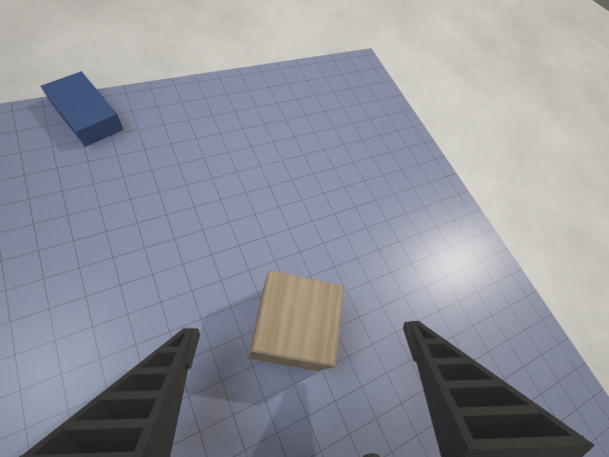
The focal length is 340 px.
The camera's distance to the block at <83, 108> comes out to 0.210 meters.
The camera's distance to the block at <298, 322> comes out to 0.157 meters.
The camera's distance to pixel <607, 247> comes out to 0.269 meters.
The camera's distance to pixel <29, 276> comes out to 0.178 meters.
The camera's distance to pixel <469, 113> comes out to 0.304 meters.
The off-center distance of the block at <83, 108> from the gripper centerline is 0.131 meters to the left.
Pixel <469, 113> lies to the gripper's right.
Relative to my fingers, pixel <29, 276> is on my left.
